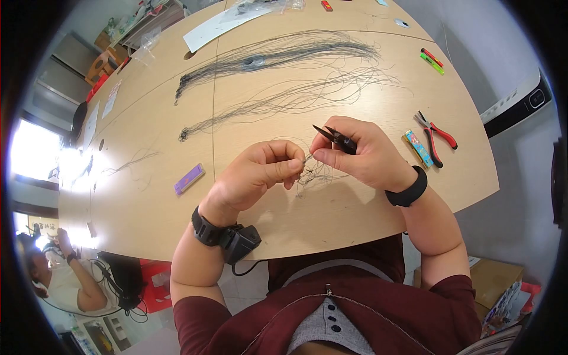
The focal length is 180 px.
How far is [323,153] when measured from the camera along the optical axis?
0.622ft

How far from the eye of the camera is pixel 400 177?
0.576 ft

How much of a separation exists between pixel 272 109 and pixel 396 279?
525 mm

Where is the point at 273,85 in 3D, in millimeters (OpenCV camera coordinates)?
(-31, -195, 327)

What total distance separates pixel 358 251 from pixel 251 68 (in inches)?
19.13

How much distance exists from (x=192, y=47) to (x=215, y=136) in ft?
1.213

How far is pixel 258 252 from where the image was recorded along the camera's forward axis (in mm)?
284

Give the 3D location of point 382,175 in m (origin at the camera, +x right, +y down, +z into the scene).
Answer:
(0.098, -0.007, 0.174)

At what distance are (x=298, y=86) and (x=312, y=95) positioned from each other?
0.120 feet

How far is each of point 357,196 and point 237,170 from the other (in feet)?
0.640

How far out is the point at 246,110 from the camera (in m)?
0.323

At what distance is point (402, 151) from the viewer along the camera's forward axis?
11.24 inches

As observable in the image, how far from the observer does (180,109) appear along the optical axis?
1.138 ft

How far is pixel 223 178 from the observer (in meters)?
0.196

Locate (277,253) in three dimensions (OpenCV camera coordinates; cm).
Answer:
(-2.0, 11.6, 28.3)

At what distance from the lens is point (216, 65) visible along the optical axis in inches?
13.90

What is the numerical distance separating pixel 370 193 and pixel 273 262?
1.133 ft

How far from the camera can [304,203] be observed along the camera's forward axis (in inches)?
11.45
